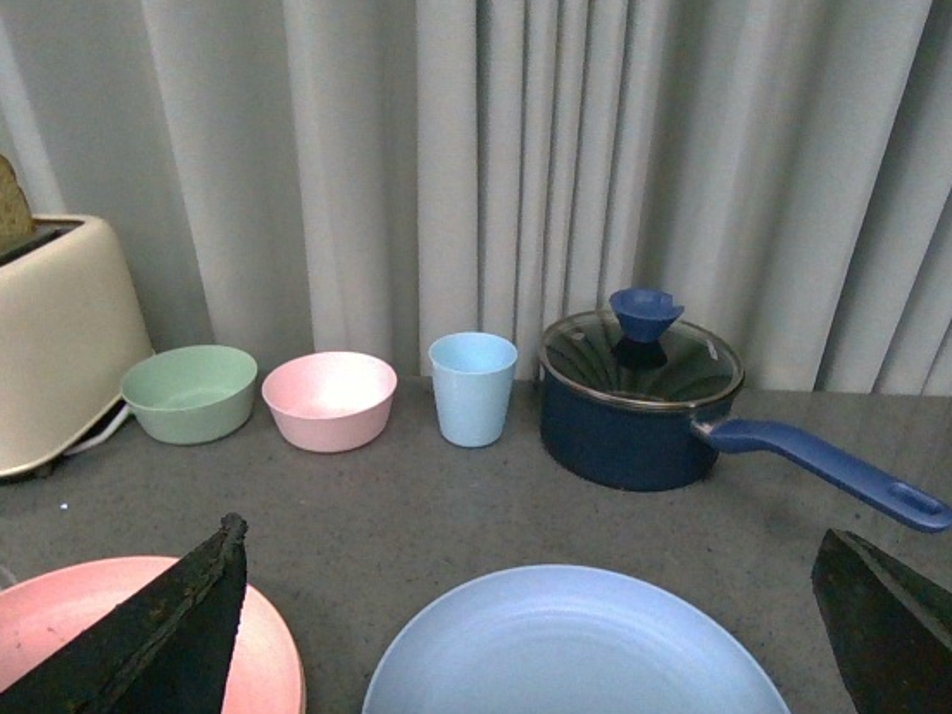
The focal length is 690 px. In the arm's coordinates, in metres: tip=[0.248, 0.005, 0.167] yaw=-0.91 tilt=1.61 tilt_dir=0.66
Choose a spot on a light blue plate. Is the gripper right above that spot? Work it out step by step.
Light blue plate: pixel (549, 680)
Going straight down, the gripper lands: below the picture
Offset right in the picture ≈ 0.034 m
Offset up in the picture ≈ 0.193 m
Picture right, in the arm's axes = (cos(yaw), sin(yaw)) = (cos(-0.91), sin(-0.91)) = (0.614, -0.790)
Picture up, in the arm's axes = (-sin(yaw), cos(yaw)) = (0.790, 0.614)
Move = offset right × picture right + offset up × picture up = 0.034 × (0.614, -0.790) + 0.193 × (0.790, 0.614) = (0.173, 0.092) m
Goal = tip + move = (0.248, 0.005) + (0.173, 0.092) = (0.421, 0.097) m
Distance to move = √(0.173² + 0.092²) = 0.196 m
Lined up (within 0.02 m)? 0.196 ≥ 0.02, so no
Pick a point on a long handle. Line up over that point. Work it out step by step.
Long handle: pixel (899, 499)
Going straight down, the gripper lands: below the picture
Offset right in the picture ≈ 0.247 m
Offset up in the picture ≈ 0.255 m
Picture right, in the arm's axes = (cos(yaw), sin(yaw)) = (cos(-0.91), sin(-0.91)) = (0.614, -0.790)
Picture up, in the arm's axes = (-sin(yaw), cos(yaw)) = (0.790, 0.614)
Move = offset right × picture right + offset up × picture up = 0.247 × (0.614, -0.790) + 0.255 × (0.790, 0.614) = (0.353, -0.039) m
Goal = tip + move = (0.248, 0.005) + (0.353, -0.039) = (0.601, -0.034) m
Distance to move = √(0.353² + (-0.039)²) = 0.355 m
Lined up to begin with (within 0.02 m)? 0.355 ≥ 0.02, so no
